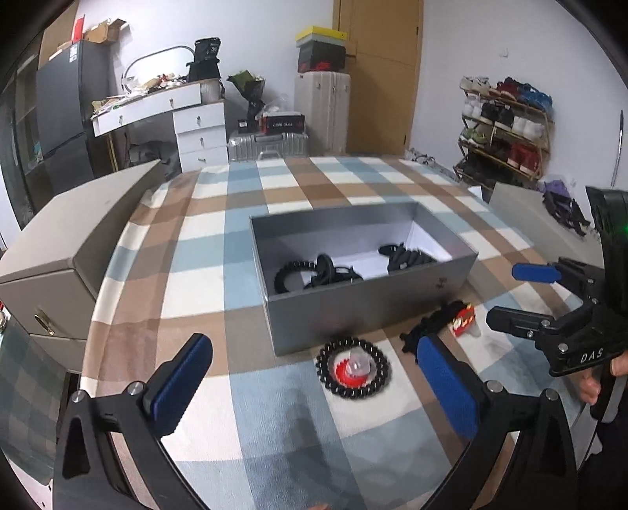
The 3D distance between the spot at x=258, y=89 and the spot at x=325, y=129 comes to 598 millimeters.
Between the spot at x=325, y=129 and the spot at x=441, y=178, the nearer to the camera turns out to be the spot at x=441, y=178.
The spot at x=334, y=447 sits 122 millimeters from the camera.
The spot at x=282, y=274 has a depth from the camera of 229 millimeters.
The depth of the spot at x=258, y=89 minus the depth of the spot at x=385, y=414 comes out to 1212 millimeters.
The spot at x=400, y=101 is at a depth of 1821 millimeters.
